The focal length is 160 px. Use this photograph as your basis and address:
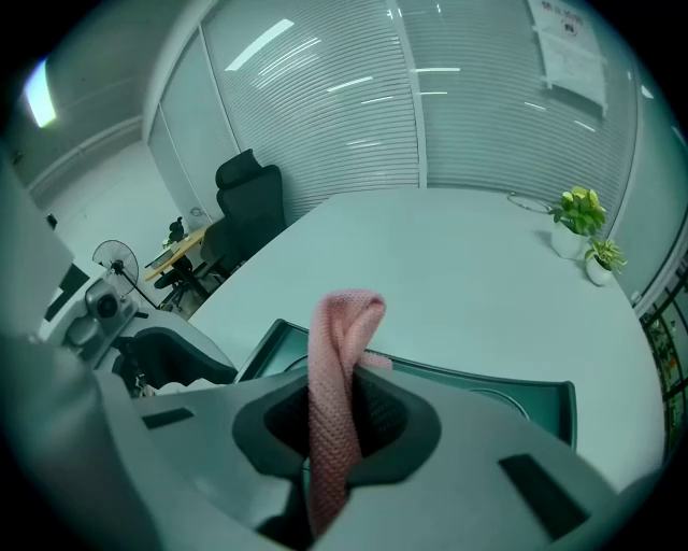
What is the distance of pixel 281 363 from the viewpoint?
121 millimetres

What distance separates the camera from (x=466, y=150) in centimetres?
43.7

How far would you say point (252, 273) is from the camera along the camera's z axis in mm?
379

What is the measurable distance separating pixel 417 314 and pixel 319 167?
0.853 m

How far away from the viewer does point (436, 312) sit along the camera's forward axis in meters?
0.190

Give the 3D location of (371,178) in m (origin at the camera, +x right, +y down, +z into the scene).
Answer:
(0.133, -0.477, 0.682)

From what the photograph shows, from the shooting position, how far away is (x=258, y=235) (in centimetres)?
97.5

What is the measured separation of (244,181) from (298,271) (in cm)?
90.6

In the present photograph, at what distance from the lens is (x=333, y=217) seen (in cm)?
52.6

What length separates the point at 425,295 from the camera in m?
0.214

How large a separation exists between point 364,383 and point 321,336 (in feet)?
0.113

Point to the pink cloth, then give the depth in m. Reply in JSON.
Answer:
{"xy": [342, 344], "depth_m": 0.094}

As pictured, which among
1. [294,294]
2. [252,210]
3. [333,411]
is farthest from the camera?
[252,210]

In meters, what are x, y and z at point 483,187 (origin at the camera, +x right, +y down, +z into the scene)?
(0.580, -0.381, 0.494)

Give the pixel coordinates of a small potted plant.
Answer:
[579,214]

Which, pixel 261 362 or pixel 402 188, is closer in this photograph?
pixel 261 362

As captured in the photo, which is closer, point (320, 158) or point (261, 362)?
point (261, 362)

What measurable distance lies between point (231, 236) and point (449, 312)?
4.264 ft

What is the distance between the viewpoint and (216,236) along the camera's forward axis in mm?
944
